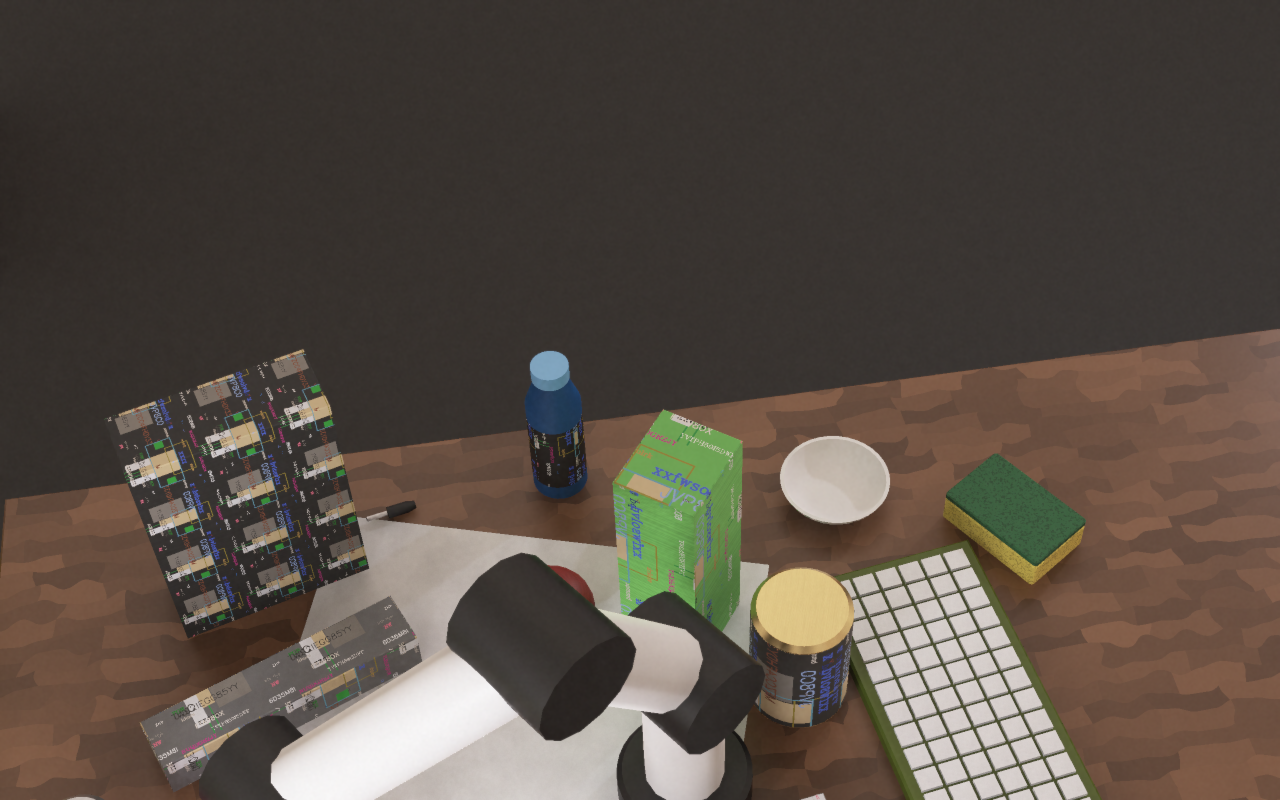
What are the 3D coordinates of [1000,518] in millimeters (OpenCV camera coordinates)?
(284, 93, 1492)

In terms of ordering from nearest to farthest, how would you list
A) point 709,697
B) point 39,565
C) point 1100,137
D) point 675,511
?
point 709,697 → point 675,511 → point 39,565 → point 1100,137

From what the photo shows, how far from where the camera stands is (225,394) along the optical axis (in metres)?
1.369

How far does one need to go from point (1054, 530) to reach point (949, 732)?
0.195 metres

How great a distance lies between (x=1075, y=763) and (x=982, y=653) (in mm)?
110

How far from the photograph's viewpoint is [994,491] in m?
1.509

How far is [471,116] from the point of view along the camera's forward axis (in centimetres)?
289.2

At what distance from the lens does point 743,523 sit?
153.6 cm

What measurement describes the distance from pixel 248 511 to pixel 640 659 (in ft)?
1.307

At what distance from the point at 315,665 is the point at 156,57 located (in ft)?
5.998

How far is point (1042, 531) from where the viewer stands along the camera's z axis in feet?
4.865

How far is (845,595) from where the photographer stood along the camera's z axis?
1356mm

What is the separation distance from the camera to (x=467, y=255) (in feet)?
8.867

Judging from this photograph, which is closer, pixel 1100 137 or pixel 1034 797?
pixel 1034 797

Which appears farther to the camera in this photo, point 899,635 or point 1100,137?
point 1100,137

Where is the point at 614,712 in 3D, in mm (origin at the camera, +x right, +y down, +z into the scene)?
(-19, 235, 1426)

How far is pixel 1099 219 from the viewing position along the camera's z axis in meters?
2.711
